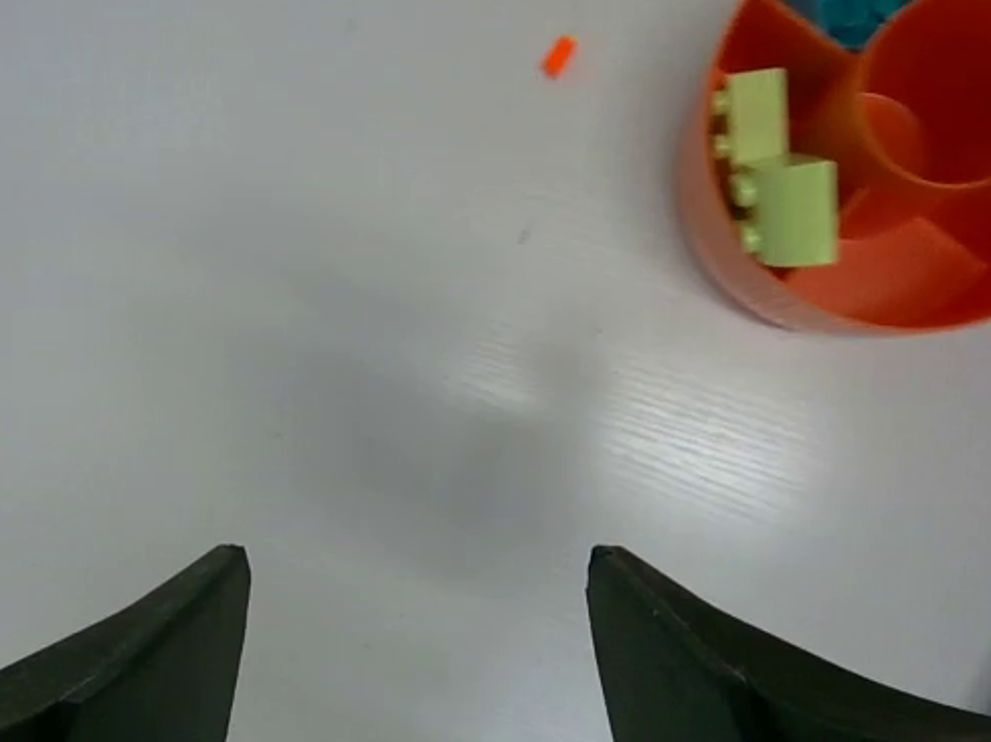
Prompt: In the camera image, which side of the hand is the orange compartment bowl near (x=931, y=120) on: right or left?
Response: Right.

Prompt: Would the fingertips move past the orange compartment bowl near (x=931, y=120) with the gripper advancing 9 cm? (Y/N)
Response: N.

